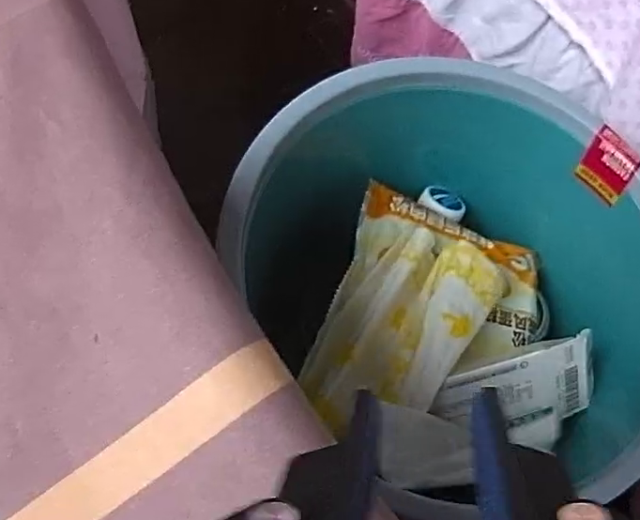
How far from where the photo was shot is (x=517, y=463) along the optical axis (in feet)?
0.280

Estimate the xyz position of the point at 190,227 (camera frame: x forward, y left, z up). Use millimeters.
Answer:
(180, 41, 10)

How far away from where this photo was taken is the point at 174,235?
0.174m

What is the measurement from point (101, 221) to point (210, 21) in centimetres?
83.5

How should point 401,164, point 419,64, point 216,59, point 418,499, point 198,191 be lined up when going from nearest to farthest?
point 418,499
point 419,64
point 401,164
point 198,191
point 216,59

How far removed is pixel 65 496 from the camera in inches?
5.51

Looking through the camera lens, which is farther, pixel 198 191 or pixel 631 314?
pixel 198 191

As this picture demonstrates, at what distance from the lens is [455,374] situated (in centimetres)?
27.9

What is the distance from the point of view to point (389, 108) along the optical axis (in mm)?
300

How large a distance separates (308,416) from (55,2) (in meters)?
0.194

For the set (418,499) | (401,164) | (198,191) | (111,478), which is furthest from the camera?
(198,191)

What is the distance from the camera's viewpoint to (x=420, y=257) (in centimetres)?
30.5

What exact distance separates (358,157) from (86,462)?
9.04 inches

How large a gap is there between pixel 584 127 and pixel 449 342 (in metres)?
0.140

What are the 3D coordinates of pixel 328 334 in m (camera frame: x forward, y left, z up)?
(0.288, -0.004, -0.037)

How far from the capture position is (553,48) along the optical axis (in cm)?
37.8

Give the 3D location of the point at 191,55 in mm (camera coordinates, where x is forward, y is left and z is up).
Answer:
(874, 214, 324)

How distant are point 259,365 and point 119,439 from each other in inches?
1.81

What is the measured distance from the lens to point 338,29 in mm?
892

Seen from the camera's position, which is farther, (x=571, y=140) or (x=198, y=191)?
(x=198, y=191)

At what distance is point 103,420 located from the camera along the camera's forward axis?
0.150m

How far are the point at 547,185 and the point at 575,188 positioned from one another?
0.83 inches
